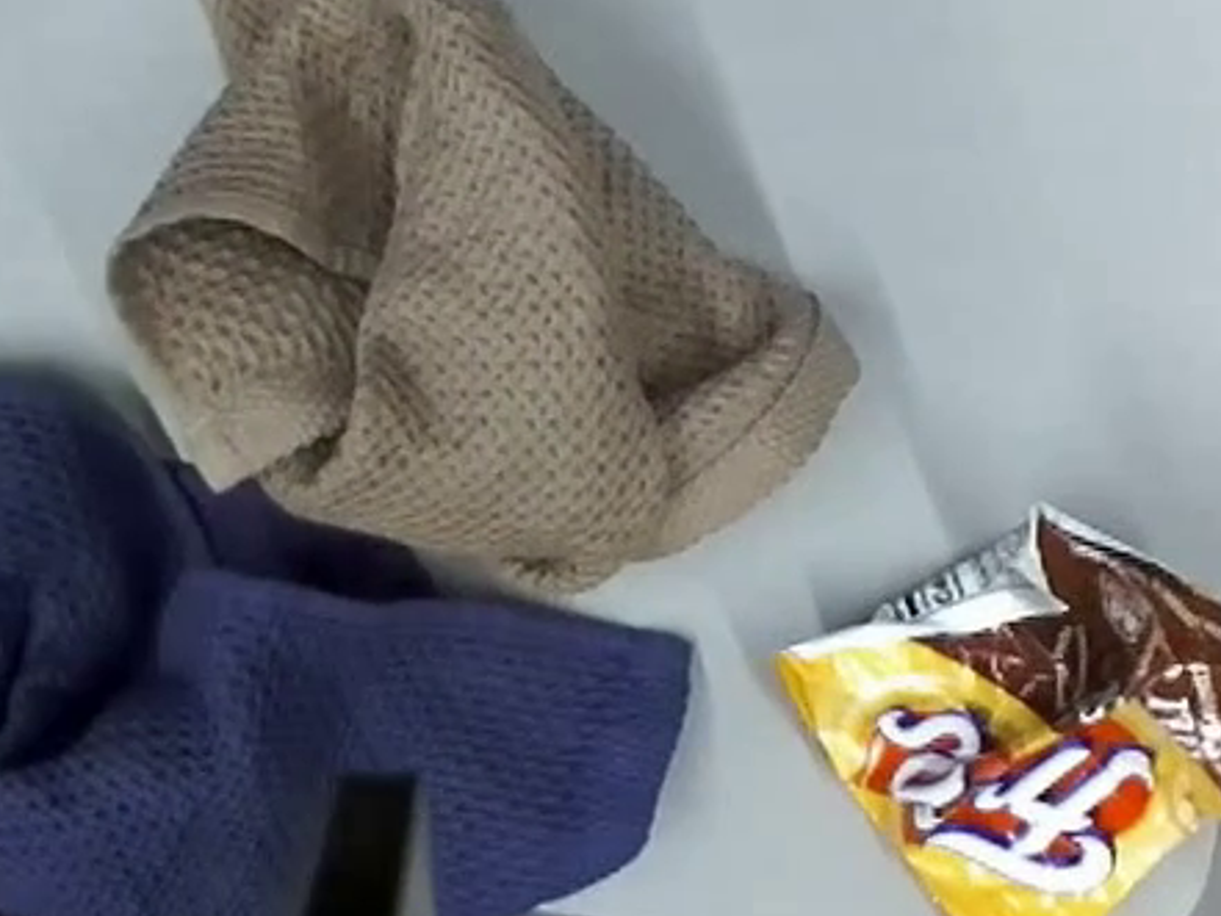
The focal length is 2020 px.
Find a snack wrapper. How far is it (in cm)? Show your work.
Position in the image: (1050, 715)
Edges: (973, 553), (1148, 870)
Size in the image = √((1148 − 973)² + (870 − 553)²) = 362 px
Physical size ≈ 9.3 cm
Distance from the camera = focal length × physical size / size in the image = 2020 × 9.3 / 362 = 51.9 cm
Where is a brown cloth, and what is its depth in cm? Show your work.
Position in the image: (458, 341)
Edges: (170, 166), (835, 410)
Size in the image = √((835 − 170)² + (410 − 166)²) = 708 px
Physical size ≈ 16.1 cm
Distance from the camera = focal length × physical size / size in the image = 2020 × 16.1 / 708 = 45.9 cm
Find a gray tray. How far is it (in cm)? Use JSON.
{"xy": [1025, 78], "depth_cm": 48.3}
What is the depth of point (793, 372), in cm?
46.7
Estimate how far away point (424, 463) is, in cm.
43.8
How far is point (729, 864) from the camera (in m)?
0.545
